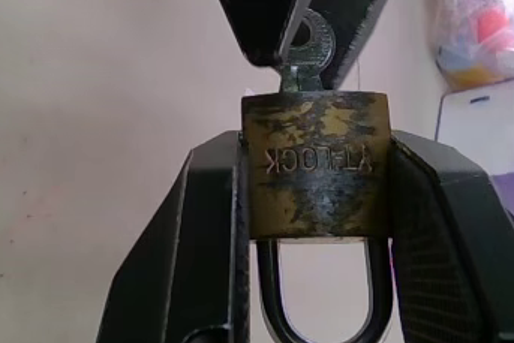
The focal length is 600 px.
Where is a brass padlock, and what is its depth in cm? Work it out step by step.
Pixel: (316, 144)
Opposite edges: (316, 91), (318, 238)
Size in pixels = sqrt((318 - 316)^2 + (238 - 91)^2) = 147 px
True size ≈ 2.3 cm
Depth = focal length * true size / size in pixels = 600 * 2.3 / 147 = 9.4 cm
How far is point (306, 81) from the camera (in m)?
0.104
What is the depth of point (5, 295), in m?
0.145
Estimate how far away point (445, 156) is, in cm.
8.5
